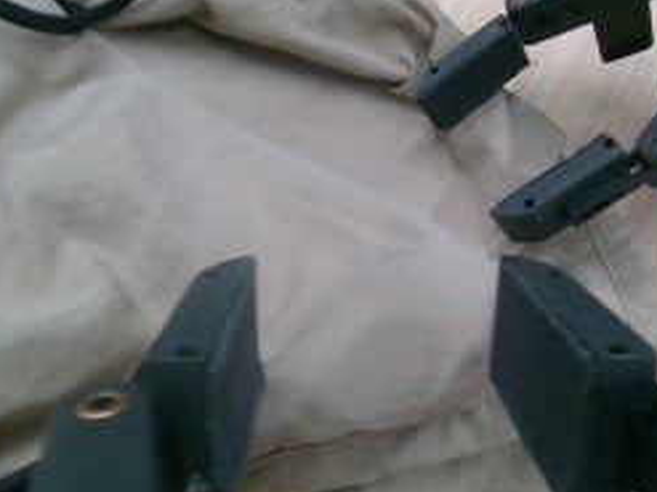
How far away from the viewer does the surface at (373, 11) sit? (in m)
Answer:
0.228 m
How far is the surface at (642, 224) beyond the surface at (121, 83) as seen from the camera? (in m)
Answer:
0.038 m
Say whether the surface at (533, 27) is located less than 0.1 m from the camera that shot this.
Answer:
no
If I'm looking through this camera, how far away is the surface at (381, 113)? (in m)
Answer:
0.228 m
camera to the surface at (105, 54) distance pls
(in m)
Answer:
0.200 m
Compute the depth of the surface at (501, 155) in camera coordinates. (in m)
Answer:
0.210 m
